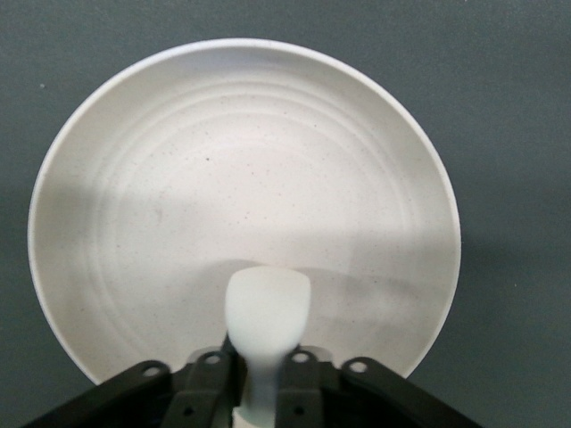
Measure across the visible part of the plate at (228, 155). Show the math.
Actual span: about 19.3 cm
Edges: (30, 213), (455, 204)
Span in pixels = sqrt((455 - 30)^2 + (213 - 204)^2) = 425 px
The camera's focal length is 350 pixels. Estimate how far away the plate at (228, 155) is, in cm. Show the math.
Depth = focal length * actual span / span in pixels = 350 * 19.3 / 425 = 15.9 cm
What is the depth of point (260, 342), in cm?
12.4
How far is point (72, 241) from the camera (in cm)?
16.9
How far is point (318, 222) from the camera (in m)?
0.18
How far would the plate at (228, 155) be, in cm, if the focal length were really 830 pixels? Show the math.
Depth = focal length * actual span / span in pixels = 830 * 19.3 / 425 = 37.7 cm
